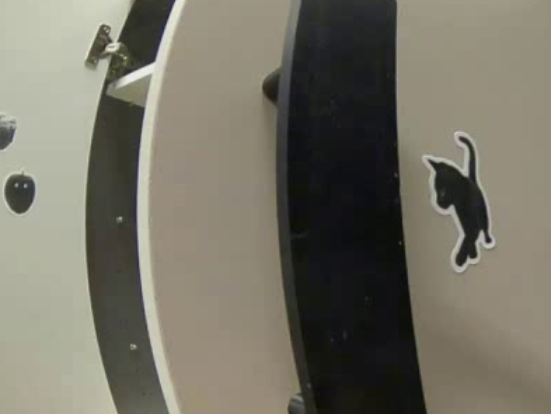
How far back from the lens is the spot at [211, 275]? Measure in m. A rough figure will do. 0.12 meters
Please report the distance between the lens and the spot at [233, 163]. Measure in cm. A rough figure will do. 13 centimeters
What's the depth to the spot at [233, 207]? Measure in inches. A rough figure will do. 5 inches
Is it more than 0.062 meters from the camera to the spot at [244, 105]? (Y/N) Y
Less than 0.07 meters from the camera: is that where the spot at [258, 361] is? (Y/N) N
